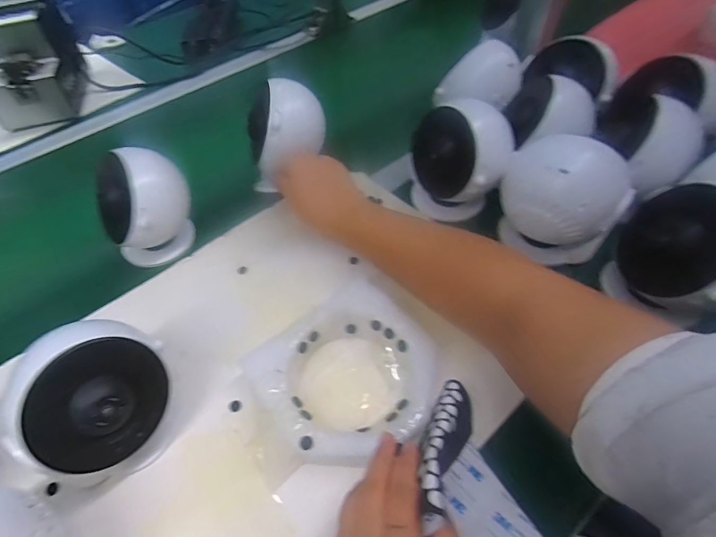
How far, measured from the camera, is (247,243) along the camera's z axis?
0.471 metres

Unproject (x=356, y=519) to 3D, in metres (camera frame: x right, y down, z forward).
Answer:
(-0.002, 0.148, 0.240)

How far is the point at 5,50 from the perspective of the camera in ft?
1.929

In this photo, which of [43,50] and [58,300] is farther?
[58,300]

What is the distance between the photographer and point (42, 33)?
0.600 meters

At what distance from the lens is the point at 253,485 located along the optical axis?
319mm

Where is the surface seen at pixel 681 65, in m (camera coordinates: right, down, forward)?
(0.363, -0.230, 0.504)

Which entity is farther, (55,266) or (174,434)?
(55,266)

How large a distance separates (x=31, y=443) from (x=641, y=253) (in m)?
0.509

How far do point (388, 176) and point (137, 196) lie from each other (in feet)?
1.118

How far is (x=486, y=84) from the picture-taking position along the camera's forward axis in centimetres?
53.0

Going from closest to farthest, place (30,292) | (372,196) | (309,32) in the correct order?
(372,196)
(309,32)
(30,292)

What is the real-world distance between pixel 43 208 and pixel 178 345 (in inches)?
40.93

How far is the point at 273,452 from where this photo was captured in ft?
1.080

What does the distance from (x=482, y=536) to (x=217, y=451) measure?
8.43 inches

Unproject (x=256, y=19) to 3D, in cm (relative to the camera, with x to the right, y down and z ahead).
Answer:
(-23.8, -57.5, 91.8)

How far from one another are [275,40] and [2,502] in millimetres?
861

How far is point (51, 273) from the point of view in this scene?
1.160 m

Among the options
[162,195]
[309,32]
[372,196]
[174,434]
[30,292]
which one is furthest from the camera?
[30,292]

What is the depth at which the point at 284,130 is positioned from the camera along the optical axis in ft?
1.458

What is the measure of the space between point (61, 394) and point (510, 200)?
424mm

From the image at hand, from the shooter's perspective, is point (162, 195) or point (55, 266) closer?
point (162, 195)

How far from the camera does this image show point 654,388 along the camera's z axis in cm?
21.5
